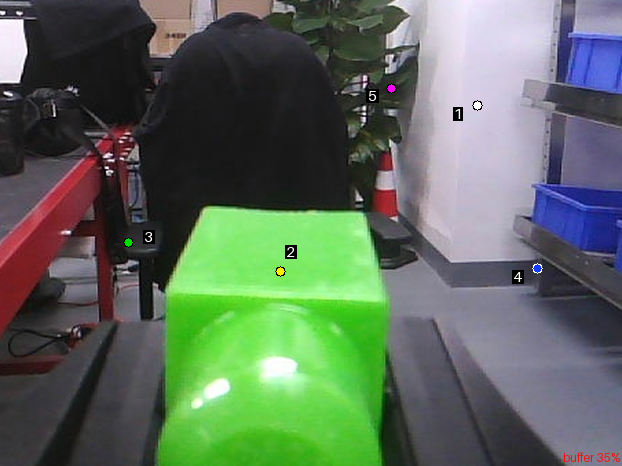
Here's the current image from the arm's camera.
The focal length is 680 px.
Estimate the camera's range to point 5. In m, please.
3.14
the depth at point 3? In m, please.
1.46
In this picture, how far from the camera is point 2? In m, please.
0.10
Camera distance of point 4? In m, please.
2.86
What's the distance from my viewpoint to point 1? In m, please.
2.66
